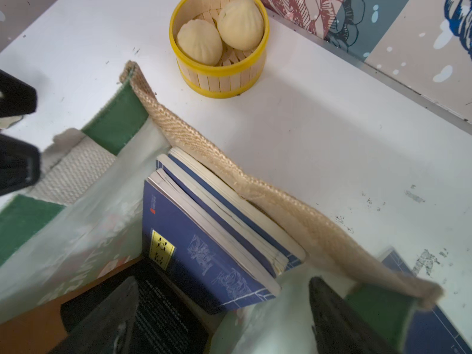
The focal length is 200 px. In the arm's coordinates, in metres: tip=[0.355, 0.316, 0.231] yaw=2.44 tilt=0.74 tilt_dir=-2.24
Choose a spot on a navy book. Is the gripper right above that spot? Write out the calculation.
Navy book: at (206, 273)
Spot straight below the gripper: (227, 266)
Gap right in the image: about -0.022 m
Gap up in the image: about -0.012 m
Image right, in the arm's axes = (cos(yaw), sin(yaw)) = (cos(2.44), sin(2.44)) = (-0.764, 0.645)
Image up, in the arm's axes = (-sin(yaw), cos(yaw)) = (-0.645, -0.764)
Move = gap right * image right + gap up * image up = -0.022 * (-0.764, 0.645) + (-0.012) * (-0.645, -0.764) = (0.025, -0.005) m
New position = tip + move = (0.355, 0.316) + (0.025, -0.005) = (0.380, 0.311) m
Length of the move = sqrt(0.025^2 + (-0.005)^2) = 0.025 m
Lined up (within 0.02 m)? 0.025 >= 0.02, so no
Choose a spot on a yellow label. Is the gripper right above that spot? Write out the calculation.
Yellow label: at (161, 246)
Spot straight below the gripper: (227, 266)
Gap right in the image: about -0.081 m
Gap up in the image: about 0.009 m
Image right, in the arm's axes = (cos(yaw), sin(yaw)) = (cos(2.44), sin(2.44)) = (-0.764, 0.645)
Image up, in the arm's axes = (-sin(yaw), cos(yaw)) = (-0.645, -0.764)
Move = gap right * image right + gap up * image up = -0.081 * (-0.764, 0.645) + 0.009 * (-0.645, -0.764) = (0.056, -0.059) m
New position = tip + move = (0.355, 0.316) + (0.056, -0.059) = (0.411, 0.257) m
Length of the move = sqrt(0.056^2 + (-0.059)^2) = 0.081 m
Lined up (within 0.02 m)? 0.081 >= 0.02, so no
